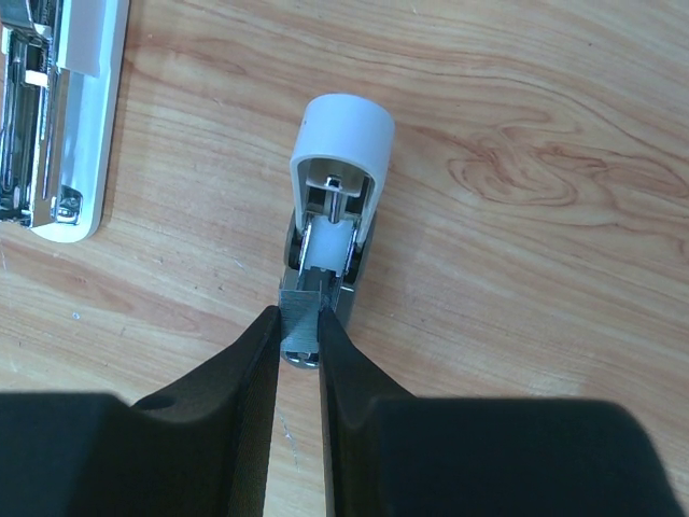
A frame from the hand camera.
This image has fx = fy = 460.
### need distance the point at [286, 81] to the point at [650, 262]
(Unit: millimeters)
145 millimeters.

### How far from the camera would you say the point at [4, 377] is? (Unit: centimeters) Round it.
19 centimeters.

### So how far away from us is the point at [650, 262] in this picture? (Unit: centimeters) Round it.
17 centimeters.

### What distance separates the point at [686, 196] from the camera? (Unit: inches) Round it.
7 inches.

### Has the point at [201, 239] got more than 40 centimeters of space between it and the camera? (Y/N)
N.

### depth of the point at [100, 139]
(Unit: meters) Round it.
0.16 meters.

